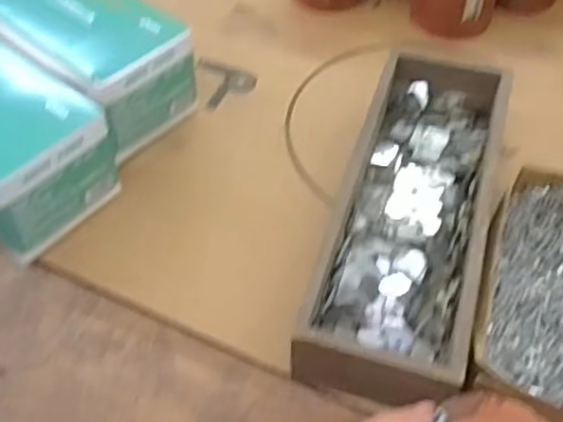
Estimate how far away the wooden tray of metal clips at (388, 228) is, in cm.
49.6
